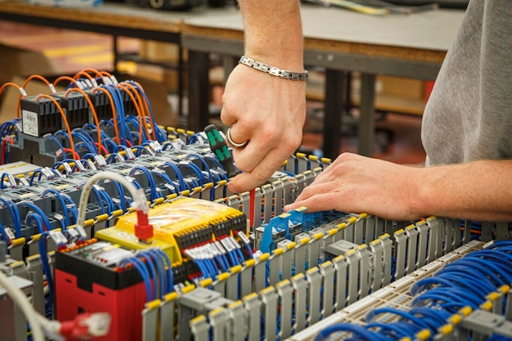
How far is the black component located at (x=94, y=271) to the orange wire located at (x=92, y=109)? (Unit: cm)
46.0 cm
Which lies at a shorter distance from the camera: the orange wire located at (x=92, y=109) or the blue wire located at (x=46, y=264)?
the blue wire
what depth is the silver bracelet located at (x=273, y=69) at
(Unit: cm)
100.3 cm
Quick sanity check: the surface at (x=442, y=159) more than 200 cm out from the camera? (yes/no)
no
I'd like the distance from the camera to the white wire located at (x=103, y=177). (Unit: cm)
86.5 cm
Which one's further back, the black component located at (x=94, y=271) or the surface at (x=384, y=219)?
the surface at (x=384, y=219)
